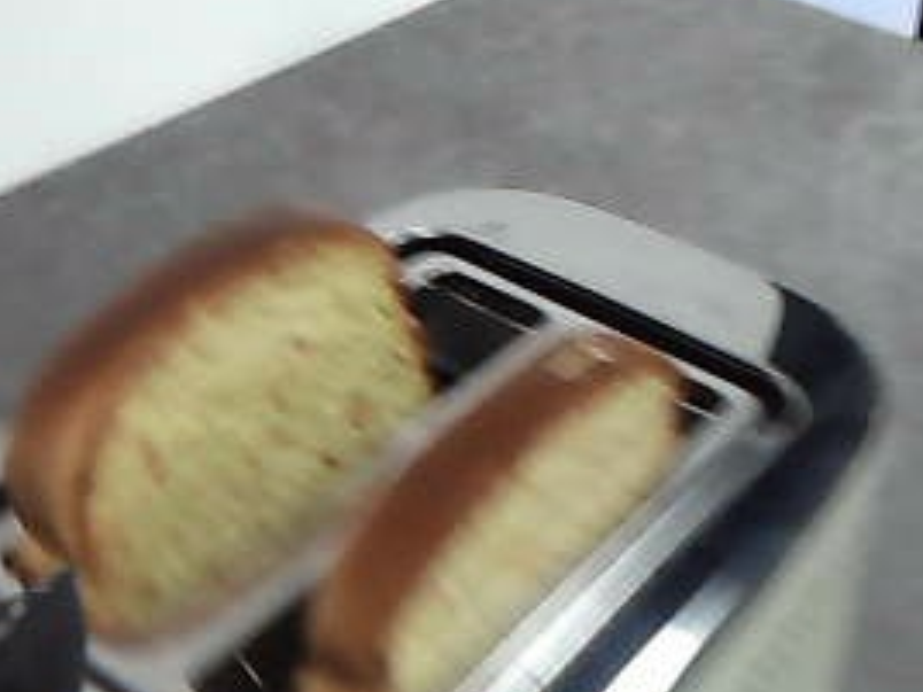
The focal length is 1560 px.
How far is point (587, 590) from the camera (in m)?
0.317
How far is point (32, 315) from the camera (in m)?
0.686
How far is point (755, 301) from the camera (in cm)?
40.9
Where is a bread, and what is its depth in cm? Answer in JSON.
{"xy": [198, 425], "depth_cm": 32.3}
